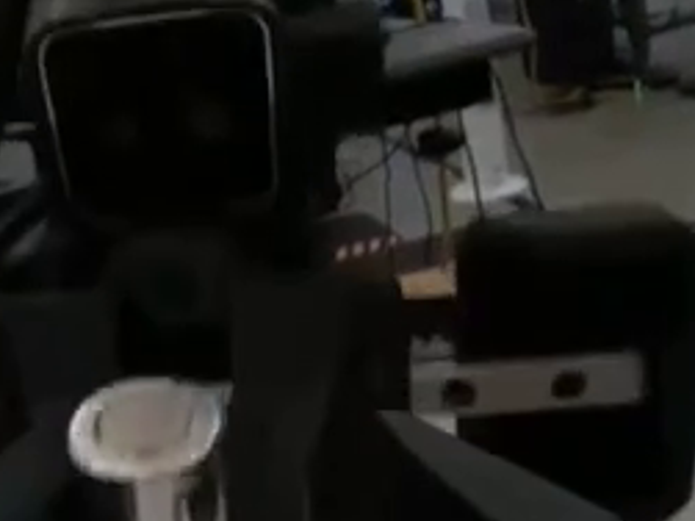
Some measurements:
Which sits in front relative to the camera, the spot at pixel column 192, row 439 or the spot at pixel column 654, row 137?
The spot at pixel column 192, row 439
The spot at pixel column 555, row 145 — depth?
~394 centimetres
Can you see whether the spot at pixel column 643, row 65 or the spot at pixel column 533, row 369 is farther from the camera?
The spot at pixel column 643, row 65
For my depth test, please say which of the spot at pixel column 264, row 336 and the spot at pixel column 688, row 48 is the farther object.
The spot at pixel column 688, row 48
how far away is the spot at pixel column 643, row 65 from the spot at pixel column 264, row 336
~470 centimetres
